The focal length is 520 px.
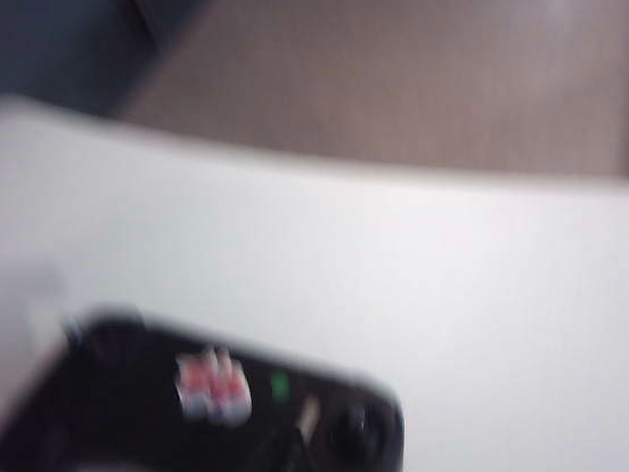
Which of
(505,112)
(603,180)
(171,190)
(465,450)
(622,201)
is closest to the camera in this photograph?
(465,450)

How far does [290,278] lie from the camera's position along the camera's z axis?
0.360 metres

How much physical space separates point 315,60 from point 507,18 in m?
0.647

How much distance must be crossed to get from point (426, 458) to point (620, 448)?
0.100 metres

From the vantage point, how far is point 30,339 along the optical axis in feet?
1.207

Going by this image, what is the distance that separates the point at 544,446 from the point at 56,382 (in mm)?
271

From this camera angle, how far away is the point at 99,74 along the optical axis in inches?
69.05

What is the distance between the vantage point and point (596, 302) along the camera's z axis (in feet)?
1.019

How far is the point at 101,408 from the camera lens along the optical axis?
0.955ft

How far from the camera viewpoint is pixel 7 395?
1.127 ft

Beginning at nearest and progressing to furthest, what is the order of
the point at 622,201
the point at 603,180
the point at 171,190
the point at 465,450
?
the point at 465,450
the point at 622,201
the point at 171,190
the point at 603,180

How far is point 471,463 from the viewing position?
0.272m

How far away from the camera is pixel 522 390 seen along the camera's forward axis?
28.9 centimetres

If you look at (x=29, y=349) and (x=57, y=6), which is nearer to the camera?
(x=29, y=349)

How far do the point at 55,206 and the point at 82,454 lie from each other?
0.216m

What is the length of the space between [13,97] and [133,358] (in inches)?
58.02

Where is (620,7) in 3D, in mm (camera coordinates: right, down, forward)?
(976, -729, 1641)

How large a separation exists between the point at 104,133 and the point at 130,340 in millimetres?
245

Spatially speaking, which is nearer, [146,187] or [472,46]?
[146,187]

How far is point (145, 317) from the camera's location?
362 mm

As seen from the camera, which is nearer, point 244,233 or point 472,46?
point 244,233

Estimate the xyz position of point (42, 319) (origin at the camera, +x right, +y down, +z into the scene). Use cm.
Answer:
(-19.3, 6.0, 37.6)

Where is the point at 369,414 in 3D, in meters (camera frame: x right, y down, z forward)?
(0.027, 0.089, 0.255)
